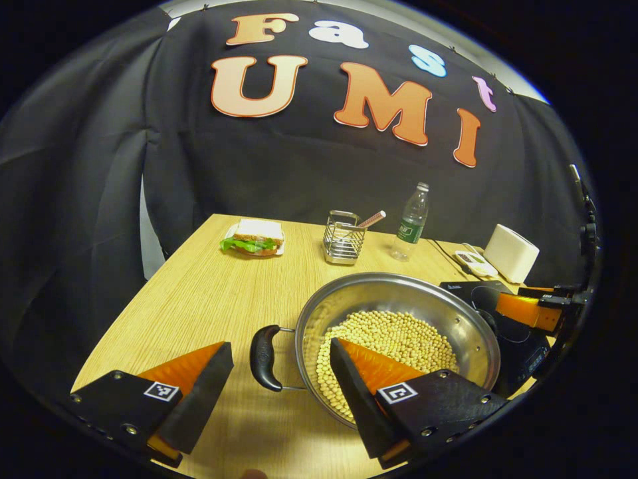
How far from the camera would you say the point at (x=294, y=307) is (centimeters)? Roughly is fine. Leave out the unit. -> 31
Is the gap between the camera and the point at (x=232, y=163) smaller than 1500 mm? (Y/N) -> Y
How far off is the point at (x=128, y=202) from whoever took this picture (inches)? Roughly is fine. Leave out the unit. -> 16
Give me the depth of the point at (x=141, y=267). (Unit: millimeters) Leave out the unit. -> 507
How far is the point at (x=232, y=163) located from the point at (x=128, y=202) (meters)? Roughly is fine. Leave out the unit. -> 0.36
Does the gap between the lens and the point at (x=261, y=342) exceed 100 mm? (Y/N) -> Y
